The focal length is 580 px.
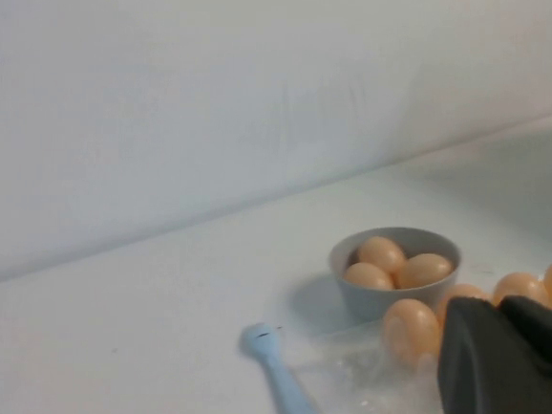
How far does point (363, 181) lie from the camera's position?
0.863 meters

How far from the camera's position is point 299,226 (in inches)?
29.64

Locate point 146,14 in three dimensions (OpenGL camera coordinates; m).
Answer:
(-0.152, 0.226, -0.690)

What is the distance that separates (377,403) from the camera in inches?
17.47

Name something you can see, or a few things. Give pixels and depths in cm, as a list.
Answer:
- egg [410,330]: 43.1 cm

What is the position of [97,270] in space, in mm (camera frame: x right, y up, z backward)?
(-225, -80, -735)

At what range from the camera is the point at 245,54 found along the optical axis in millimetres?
762

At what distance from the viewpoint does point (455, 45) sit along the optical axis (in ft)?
2.988

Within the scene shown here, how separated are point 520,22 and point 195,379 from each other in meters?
0.785

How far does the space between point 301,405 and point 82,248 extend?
0.435 metres

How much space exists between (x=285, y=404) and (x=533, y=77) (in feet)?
2.615

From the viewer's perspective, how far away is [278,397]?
1.533 feet

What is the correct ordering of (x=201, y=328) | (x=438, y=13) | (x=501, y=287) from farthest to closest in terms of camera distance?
(x=438, y=13), (x=201, y=328), (x=501, y=287)

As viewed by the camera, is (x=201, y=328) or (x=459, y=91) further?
(x=459, y=91)

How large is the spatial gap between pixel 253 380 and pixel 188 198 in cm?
37.0

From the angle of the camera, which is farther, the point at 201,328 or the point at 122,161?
the point at 122,161

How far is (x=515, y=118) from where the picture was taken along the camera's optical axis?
1.021 m

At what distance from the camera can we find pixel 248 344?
0.532m
